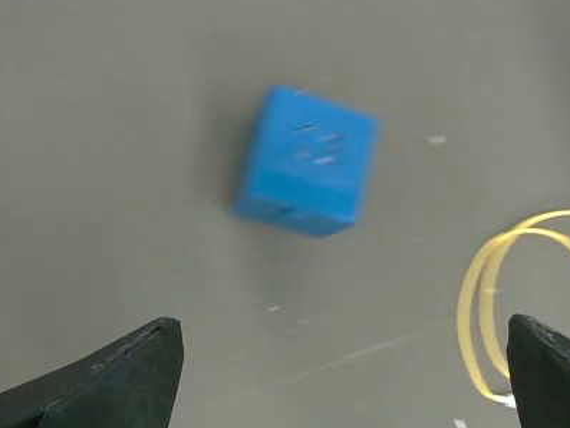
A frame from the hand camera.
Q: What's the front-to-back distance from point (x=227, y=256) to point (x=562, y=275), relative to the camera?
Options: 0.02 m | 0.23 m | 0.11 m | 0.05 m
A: 0.05 m
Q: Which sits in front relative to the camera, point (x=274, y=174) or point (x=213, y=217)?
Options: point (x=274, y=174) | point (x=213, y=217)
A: point (x=274, y=174)
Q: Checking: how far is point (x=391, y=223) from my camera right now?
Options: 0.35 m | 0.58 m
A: 0.35 m
